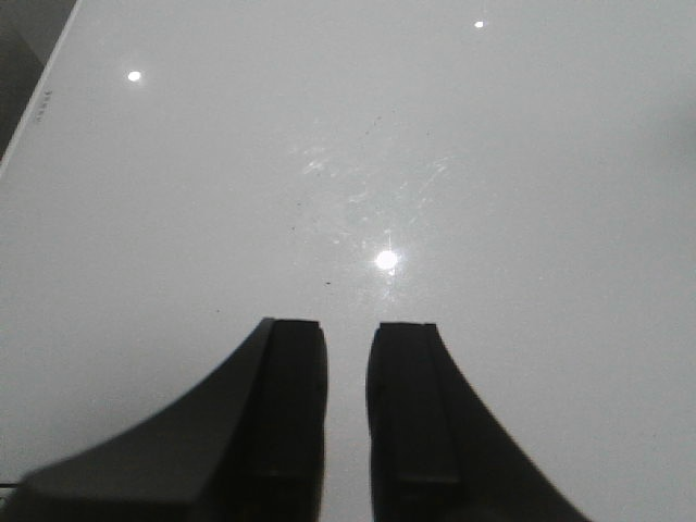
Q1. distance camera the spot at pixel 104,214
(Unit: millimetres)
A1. 405 mm

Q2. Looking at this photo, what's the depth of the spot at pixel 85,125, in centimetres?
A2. 47 cm

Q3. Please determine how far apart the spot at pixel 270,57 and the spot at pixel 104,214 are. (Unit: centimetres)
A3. 20 cm

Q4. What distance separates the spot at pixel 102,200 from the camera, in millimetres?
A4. 414 mm

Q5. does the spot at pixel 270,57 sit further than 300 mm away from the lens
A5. yes

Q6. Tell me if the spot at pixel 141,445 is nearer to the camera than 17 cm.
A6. yes

